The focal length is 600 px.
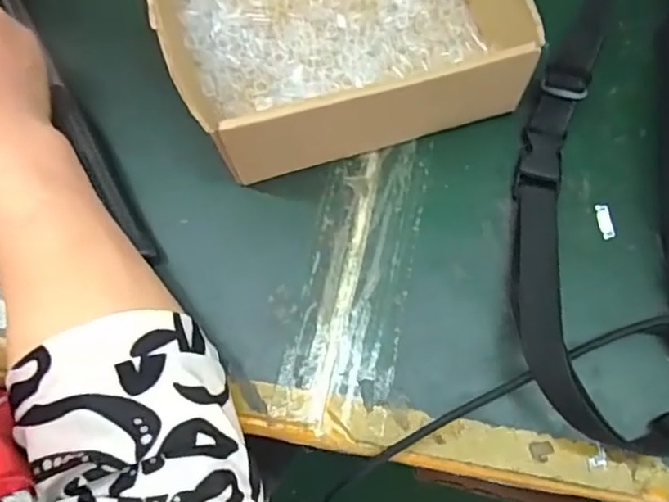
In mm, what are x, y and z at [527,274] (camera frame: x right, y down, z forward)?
(123, 15, 368)

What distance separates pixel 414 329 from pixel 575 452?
12.2cm

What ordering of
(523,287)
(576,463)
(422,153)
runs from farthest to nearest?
(422,153)
(523,287)
(576,463)

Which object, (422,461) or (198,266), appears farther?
(198,266)

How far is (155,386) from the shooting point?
0.291m

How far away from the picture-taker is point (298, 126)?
35.1 cm

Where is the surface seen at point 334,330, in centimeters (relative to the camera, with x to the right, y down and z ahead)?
(0.1, 4.9, 36.5)

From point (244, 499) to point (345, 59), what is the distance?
0.925ft

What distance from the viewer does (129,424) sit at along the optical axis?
0.905 feet

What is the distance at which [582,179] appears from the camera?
38.8cm

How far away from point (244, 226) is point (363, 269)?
0.262ft

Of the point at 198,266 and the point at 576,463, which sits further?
the point at 198,266

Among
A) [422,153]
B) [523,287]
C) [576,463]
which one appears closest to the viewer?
[576,463]

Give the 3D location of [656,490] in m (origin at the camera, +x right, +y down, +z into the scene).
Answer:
(0.189, 0.141, 0.320)

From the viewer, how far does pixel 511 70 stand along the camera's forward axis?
13.48 inches

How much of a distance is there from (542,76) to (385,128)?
11.8cm

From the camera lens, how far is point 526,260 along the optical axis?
371mm

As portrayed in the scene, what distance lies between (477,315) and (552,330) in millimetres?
47

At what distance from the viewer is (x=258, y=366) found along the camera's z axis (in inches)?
14.16

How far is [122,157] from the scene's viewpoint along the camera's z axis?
41.0 centimetres

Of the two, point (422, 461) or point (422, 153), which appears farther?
point (422, 153)

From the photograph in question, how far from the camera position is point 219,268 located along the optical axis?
1.258 ft

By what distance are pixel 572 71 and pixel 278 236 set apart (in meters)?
0.225
